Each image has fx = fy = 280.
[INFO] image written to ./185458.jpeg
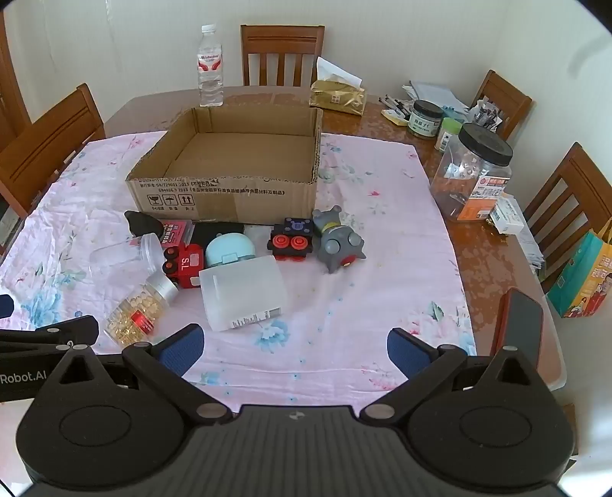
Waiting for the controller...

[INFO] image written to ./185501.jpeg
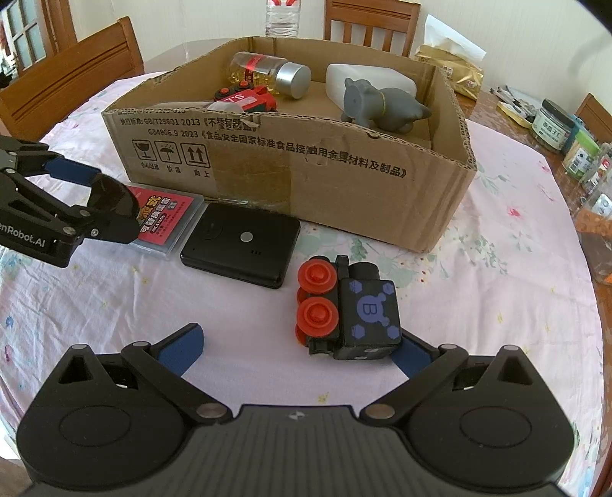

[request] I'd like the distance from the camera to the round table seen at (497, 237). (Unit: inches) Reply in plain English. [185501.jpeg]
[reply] Roughly 7.7in from the viewpoint.
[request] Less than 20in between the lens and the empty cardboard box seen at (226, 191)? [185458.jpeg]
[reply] Yes
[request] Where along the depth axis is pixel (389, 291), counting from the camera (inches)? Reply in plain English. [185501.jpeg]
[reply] Its depth is about 5.4in.
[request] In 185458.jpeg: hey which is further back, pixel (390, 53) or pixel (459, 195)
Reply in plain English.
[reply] Pixel (390, 53) lies farther out.
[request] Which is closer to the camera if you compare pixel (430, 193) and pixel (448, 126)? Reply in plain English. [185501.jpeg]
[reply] The closer one is pixel (430, 193).
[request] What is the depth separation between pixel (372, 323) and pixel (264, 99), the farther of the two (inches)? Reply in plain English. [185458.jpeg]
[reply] The gap is 13.6in.
